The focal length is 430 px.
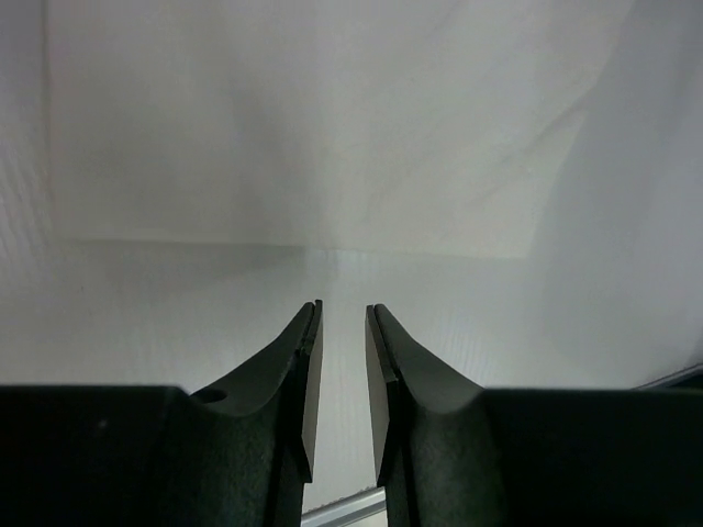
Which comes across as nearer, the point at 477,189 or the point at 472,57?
the point at 472,57

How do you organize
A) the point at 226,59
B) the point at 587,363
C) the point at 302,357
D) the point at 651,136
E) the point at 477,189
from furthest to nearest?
the point at 587,363
the point at 651,136
the point at 477,189
the point at 226,59
the point at 302,357

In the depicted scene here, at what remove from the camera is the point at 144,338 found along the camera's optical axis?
158mm

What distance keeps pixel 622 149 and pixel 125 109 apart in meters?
0.222

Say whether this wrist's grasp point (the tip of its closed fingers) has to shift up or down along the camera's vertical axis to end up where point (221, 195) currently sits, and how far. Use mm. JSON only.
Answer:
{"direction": "up", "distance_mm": 42}

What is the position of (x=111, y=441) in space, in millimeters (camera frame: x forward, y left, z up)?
(32, 18, -13)

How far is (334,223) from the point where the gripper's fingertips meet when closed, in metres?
0.040

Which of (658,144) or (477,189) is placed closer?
(477,189)

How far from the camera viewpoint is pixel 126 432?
32 millimetres

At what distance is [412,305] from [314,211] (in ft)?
0.230

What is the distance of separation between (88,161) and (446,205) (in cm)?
13.3

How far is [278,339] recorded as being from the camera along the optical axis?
111 mm

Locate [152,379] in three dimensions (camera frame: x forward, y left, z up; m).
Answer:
(0.166, 0.078, -0.044)

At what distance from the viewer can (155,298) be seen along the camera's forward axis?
153mm

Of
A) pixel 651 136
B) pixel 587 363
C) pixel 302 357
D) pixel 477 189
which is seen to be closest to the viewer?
pixel 302 357

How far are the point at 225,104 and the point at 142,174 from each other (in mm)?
34

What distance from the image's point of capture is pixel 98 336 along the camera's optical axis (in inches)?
5.94

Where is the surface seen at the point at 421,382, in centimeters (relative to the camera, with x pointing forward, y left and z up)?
(8.3, -1.3, -2.3)

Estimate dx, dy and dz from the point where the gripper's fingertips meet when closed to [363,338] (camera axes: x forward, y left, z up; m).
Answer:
(0.050, -0.008, -0.015)

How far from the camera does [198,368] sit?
172mm

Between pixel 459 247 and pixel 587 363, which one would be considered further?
pixel 587 363

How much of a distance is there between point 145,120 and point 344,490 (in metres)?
0.212

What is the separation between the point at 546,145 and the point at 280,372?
0.166m

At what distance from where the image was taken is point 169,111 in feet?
0.429

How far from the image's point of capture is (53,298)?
0.458 feet

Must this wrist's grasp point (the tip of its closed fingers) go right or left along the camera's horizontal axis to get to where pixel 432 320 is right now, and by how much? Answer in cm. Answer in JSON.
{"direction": "right", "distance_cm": 4.2}

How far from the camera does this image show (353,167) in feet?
0.532
